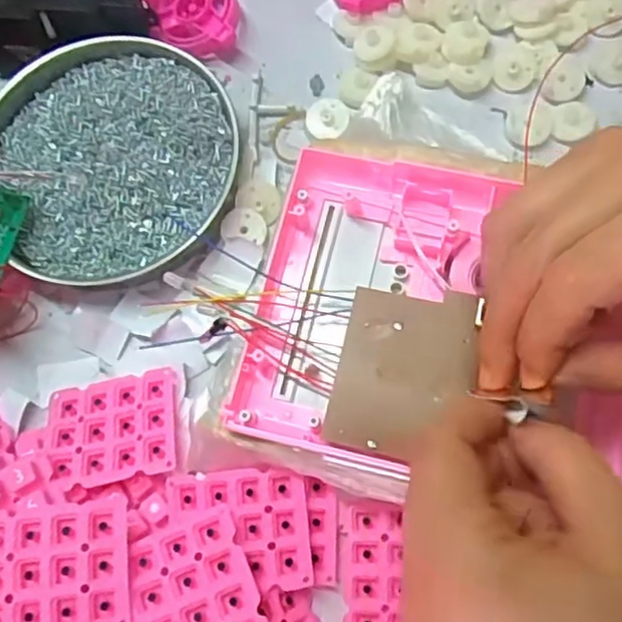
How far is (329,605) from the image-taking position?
0.289 metres

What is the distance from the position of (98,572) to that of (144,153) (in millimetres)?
203

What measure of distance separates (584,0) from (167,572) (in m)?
0.354

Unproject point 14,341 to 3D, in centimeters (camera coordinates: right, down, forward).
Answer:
(-14.8, 1.5, 33.5)

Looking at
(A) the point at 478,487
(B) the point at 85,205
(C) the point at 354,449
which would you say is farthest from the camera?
(B) the point at 85,205

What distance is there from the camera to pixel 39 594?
10.25 inches

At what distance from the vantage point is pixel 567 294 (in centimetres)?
19.5

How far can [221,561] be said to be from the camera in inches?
10.71

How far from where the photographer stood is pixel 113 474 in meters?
0.294

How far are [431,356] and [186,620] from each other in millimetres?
144

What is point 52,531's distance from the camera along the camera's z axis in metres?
0.268

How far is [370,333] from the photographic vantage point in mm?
280

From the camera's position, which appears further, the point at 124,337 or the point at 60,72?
the point at 60,72

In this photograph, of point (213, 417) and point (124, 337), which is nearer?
point (213, 417)

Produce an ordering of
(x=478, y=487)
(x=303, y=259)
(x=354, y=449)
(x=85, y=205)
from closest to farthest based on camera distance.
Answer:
(x=478, y=487), (x=354, y=449), (x=303, y=259), (x=85, y=205)

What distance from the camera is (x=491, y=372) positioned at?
0.752 feet

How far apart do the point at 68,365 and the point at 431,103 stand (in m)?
0.231

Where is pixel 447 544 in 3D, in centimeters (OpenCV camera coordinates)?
(3.8, 6.5, 18.3)

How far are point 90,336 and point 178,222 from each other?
72 mm

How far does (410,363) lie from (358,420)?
32 mm

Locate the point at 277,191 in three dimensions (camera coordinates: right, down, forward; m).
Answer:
(-0.017, -0.061, 0.337)

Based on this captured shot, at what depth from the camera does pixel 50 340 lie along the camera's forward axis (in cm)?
33.5
